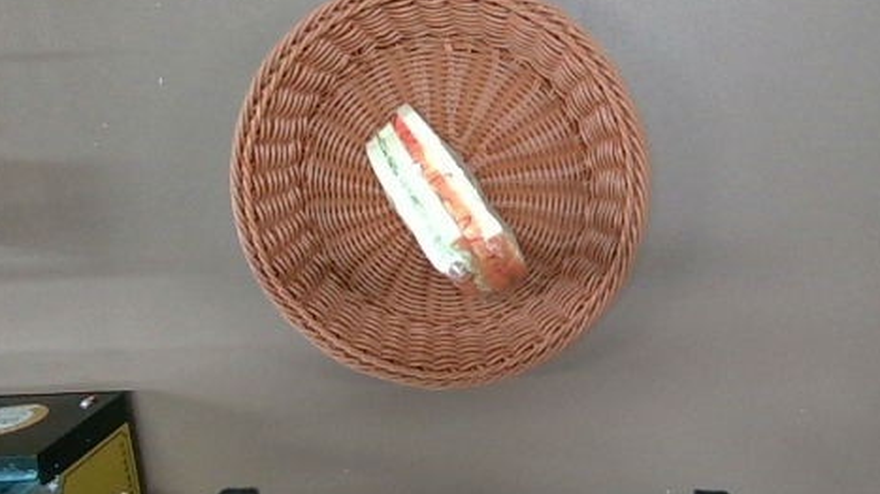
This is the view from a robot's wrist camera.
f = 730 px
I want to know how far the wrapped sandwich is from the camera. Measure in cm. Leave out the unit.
45.5
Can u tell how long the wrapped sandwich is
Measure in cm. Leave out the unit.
13.0
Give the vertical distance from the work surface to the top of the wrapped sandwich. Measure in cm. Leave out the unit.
13.2
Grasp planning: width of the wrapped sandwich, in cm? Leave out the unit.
5.2
